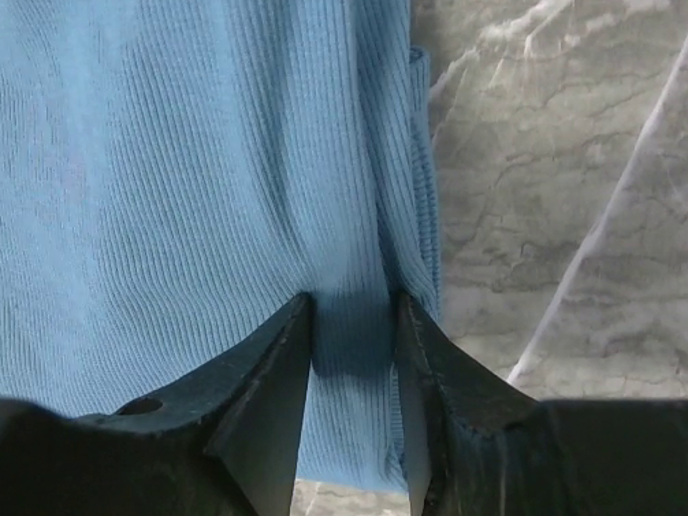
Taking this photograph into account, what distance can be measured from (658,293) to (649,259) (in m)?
0.010

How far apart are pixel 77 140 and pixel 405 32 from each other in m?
0.094

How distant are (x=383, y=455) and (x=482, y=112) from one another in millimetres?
99

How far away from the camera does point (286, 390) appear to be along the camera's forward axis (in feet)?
0.362

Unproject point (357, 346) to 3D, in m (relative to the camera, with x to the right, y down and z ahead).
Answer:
(0.004, 0.024, 0.145)

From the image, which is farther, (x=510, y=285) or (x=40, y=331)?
(x=40, y=331)

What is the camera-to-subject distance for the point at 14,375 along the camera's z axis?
0.614 ft

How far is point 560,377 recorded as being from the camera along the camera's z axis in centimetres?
15.1

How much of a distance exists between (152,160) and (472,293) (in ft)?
0.304

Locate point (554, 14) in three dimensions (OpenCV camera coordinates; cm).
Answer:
(4.6, -5.4, 11.4)

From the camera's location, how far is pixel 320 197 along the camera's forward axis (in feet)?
0.429

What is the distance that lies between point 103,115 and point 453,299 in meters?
0.106

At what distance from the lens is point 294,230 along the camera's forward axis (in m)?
0.139

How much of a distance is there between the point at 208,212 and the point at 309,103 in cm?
4.2

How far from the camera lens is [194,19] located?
0.414ft

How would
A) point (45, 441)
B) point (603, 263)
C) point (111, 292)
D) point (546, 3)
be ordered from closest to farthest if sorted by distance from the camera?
point (45, 441) → point (546, 3) → point (603, 263) → point (111, 292)

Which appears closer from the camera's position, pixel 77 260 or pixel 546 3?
pixel 546 3

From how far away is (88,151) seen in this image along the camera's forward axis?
14.9 cm

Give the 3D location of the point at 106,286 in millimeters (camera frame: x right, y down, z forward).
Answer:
(-69, 8, 159)

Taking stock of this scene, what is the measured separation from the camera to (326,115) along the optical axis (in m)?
0.123

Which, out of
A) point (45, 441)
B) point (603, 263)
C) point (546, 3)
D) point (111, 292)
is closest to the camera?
point (45, 441)

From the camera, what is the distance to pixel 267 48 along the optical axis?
121 millimetres

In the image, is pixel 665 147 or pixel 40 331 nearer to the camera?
pixel 665 147
